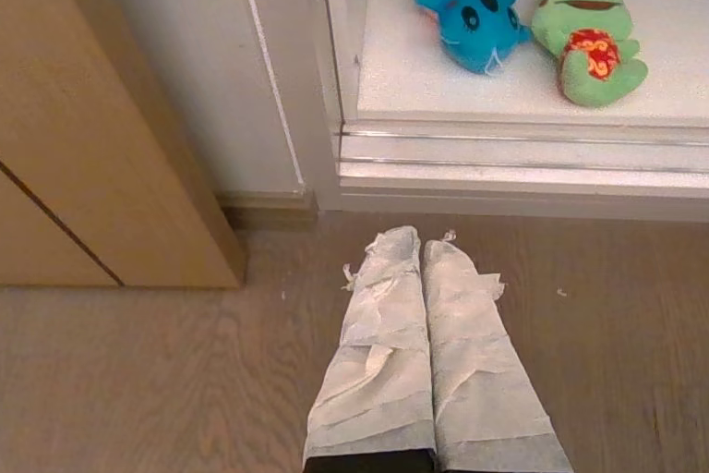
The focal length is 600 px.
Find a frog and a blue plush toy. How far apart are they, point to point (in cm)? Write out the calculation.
Frog: pixel (581, 25), depth ≈ 76.3 cm
Blue plush toy: pixel (482, 31), depth ≈ 76.9 cm
Offset across the image ≈ 12.6 cm
Depth offset = 76.9 - 76.3 = 0.6 cm
Straight-line distance = √(offset across the image² + depth offset²) = √(12.6² + 0.6²) = 12.6 cm
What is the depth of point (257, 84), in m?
0.613
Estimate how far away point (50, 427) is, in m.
0.750
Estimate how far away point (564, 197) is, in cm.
79.2
